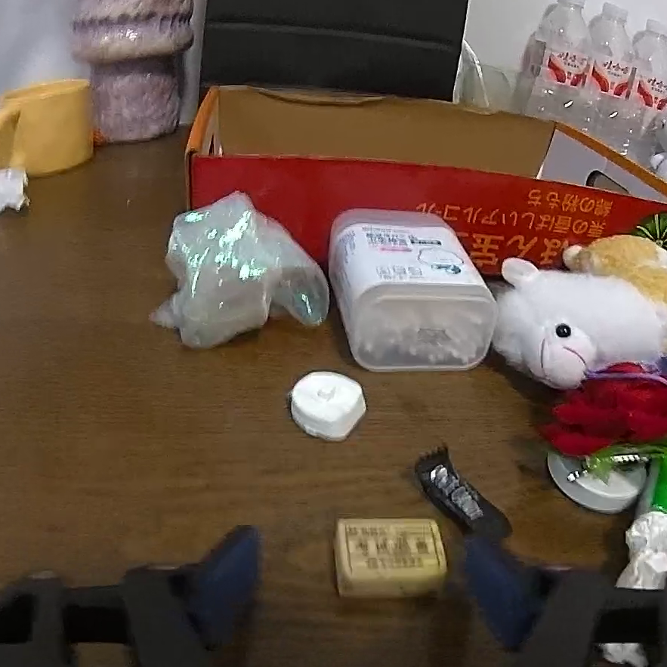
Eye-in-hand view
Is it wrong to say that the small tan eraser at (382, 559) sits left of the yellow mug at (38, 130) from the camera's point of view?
yes

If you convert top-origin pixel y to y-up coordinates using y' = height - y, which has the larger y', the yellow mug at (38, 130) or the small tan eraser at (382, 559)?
the yellow mug

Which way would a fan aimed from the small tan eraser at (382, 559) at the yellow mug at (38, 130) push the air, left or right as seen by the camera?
left

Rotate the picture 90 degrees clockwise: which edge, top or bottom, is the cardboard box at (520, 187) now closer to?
bottom

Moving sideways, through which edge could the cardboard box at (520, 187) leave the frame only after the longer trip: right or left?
left

